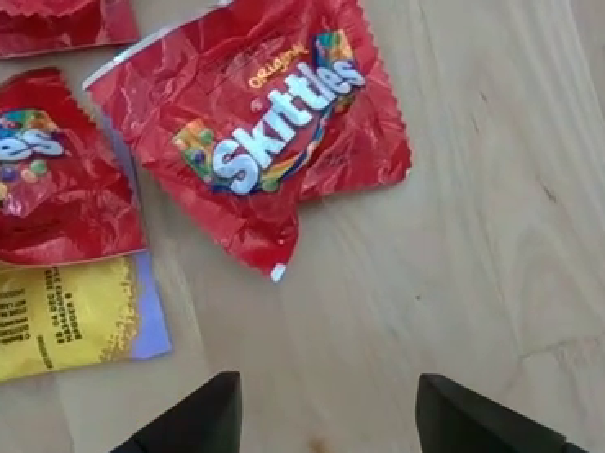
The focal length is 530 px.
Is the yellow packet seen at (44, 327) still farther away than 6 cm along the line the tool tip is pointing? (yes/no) no
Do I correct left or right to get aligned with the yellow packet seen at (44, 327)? left
